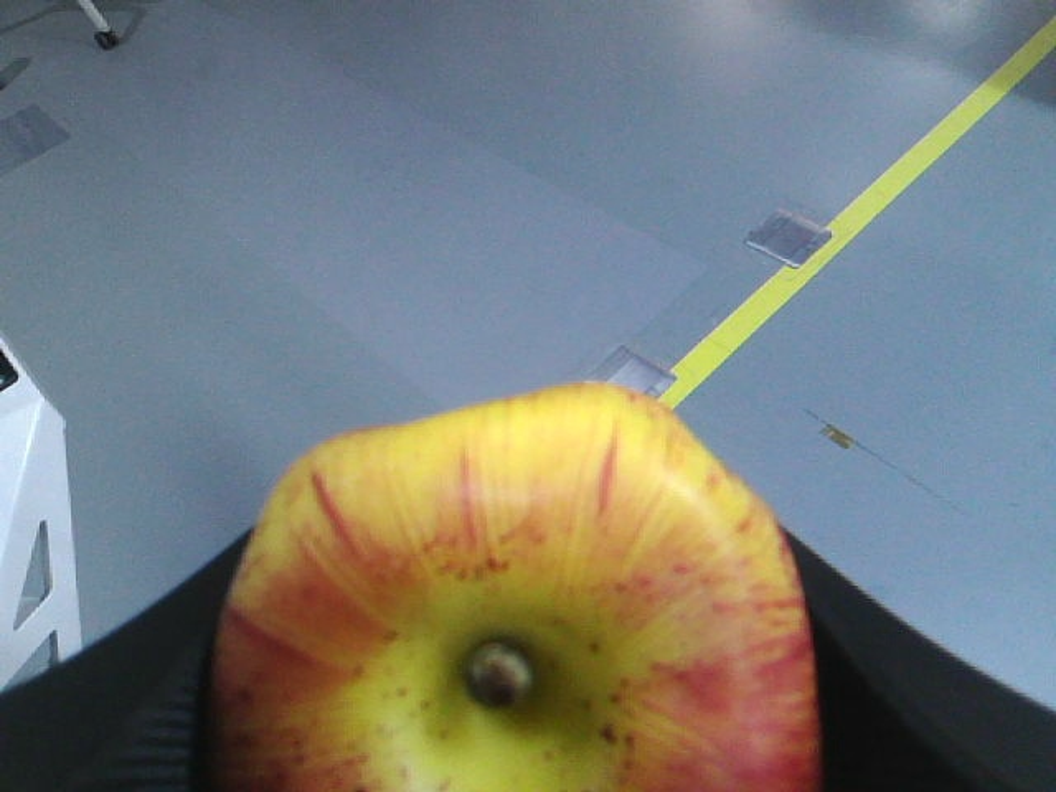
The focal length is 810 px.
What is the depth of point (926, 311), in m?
1.384
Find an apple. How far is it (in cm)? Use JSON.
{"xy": [522, 611], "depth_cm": 8.6}
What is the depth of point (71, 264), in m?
1.771
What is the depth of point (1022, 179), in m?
1.557
